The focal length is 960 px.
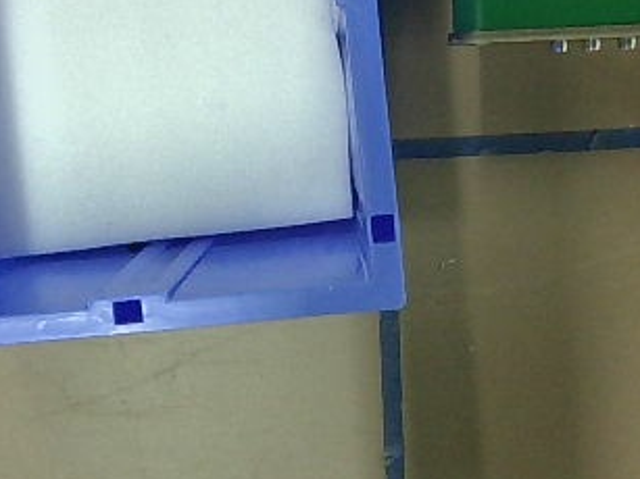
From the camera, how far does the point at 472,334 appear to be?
1.610 feet

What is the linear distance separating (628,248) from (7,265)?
0.30 metres

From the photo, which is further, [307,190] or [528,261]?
[528,261]

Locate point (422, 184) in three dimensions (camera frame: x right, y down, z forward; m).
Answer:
(0.051, -0.028, 0.480)

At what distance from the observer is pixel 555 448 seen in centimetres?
49.8

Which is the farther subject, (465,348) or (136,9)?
(465,348)

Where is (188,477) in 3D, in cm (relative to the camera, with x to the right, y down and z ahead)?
(-6.8, 12.4, 50.6)

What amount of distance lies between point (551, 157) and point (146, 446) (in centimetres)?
25.3

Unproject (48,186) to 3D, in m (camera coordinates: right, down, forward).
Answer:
(-0.126, -0.025, 0.447)

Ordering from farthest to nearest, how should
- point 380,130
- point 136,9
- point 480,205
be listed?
point 480,205 → point 136,9 → point 380,130

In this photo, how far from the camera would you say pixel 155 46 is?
17.28 inches

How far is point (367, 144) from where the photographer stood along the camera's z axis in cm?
34.3

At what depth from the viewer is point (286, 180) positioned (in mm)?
446

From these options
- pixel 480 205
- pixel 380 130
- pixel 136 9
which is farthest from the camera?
pixel 480 205

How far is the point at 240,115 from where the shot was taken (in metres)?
0.44

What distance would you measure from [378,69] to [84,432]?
0.887 feet

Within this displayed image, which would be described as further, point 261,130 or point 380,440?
point 380,440

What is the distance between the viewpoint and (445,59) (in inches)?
18.52

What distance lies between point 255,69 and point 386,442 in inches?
7.96

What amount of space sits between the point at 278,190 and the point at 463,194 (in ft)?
0.32

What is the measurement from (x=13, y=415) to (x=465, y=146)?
0.887 ft

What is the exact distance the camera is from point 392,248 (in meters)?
0.35

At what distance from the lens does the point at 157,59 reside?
440 mm
